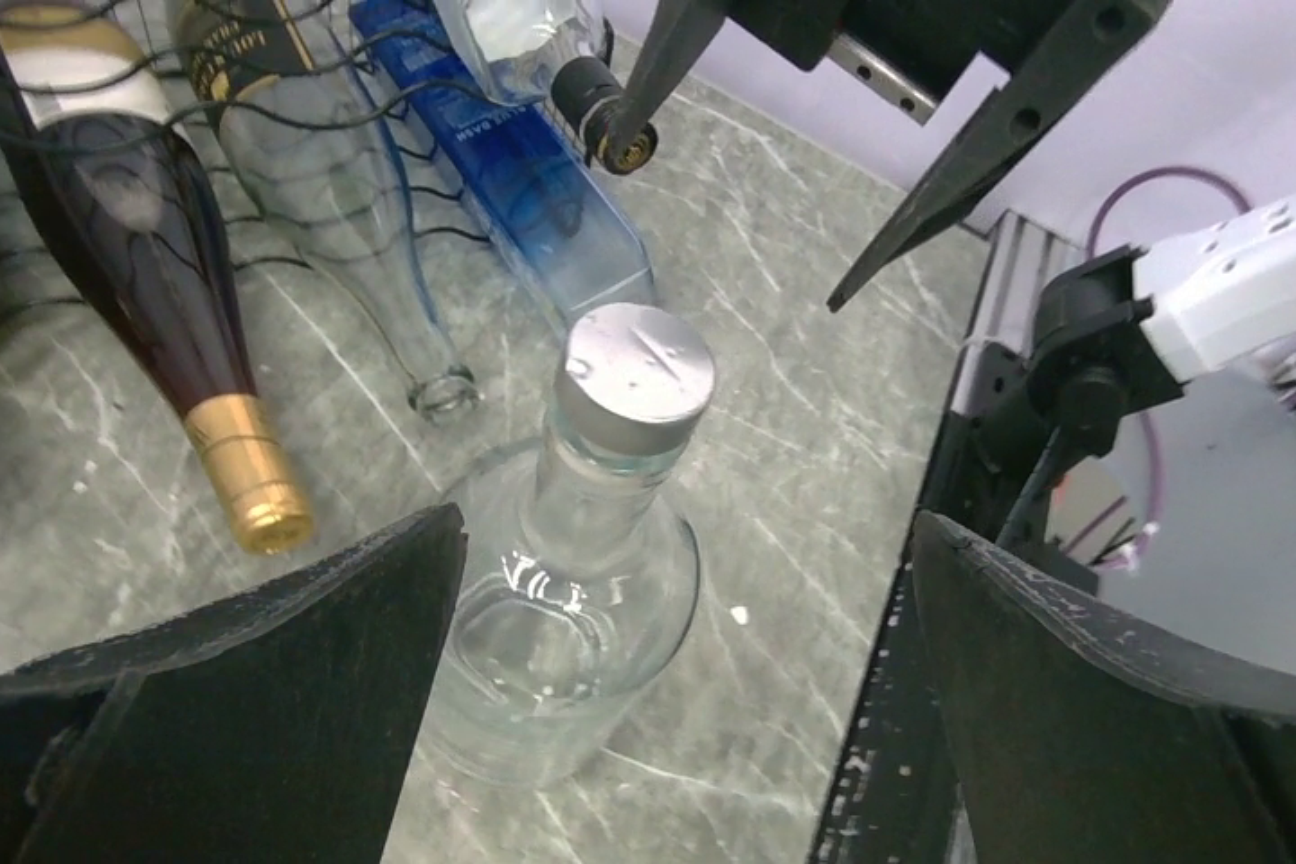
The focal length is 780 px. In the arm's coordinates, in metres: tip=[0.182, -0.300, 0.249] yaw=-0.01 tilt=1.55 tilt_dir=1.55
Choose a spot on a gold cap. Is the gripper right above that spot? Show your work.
Gold cap: at (245, 463)
Spot straight below the gripper: (541, 801)
Error right in the image ≈ -0.137 m
Error up in the image ≈ 0.098 m
Image right, in the arm's axes = (cos(yaw), sin(yaw)) = (cos(-0.01), sin(-0.01)) = (1.000, -0.010)
Image up, in the arm's axes = (-sin(yaw), cos(yaw)) = (0.010, 1.000)
Move = error right × image right + error up × image up = -0.137 × (1.000, -0.010) + 0.098 × (0.010, 1.000) = (-0.136, 0.099) m
New position = tip + move = (0.182, -0.300) + (-0.136, 0.099) = (0.046, -0.201) m
Distance to move = √((-0.136)² + 0.099²) = 0.168 m
Lined up (within 0.02 m)? 0.168 ≥ 0.02, so no
